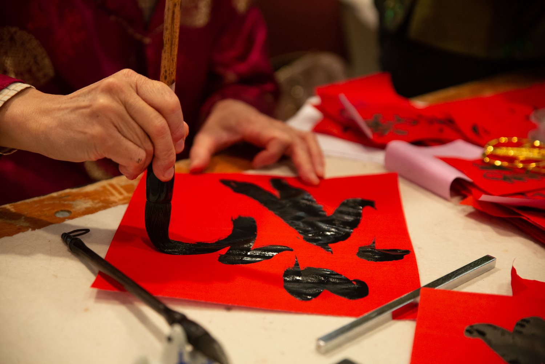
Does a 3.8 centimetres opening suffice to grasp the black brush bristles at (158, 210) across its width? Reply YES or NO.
YES
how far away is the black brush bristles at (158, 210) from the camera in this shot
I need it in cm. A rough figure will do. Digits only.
63
